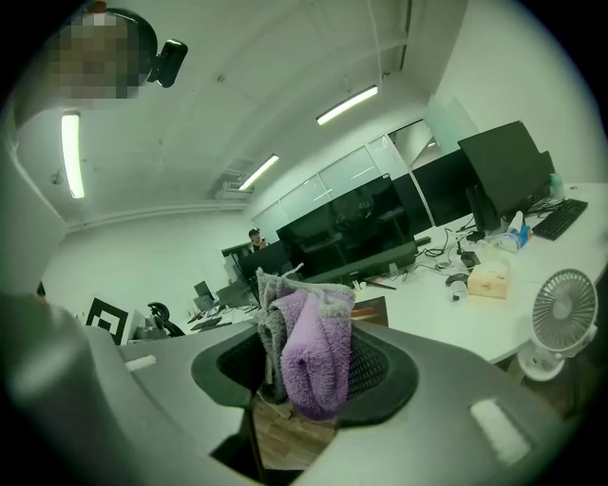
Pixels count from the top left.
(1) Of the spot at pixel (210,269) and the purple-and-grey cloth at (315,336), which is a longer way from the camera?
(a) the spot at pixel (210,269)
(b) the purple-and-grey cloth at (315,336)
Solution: a
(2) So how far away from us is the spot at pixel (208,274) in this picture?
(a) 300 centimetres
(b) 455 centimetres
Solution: a
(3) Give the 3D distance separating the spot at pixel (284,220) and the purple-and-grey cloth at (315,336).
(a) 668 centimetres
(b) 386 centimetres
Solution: b
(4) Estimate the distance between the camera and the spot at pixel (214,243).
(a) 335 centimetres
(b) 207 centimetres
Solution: a
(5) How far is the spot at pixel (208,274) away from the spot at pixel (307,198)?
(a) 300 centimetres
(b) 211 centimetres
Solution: a
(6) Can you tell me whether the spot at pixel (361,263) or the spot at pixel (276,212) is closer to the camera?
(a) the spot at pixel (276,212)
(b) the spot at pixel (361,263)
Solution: b
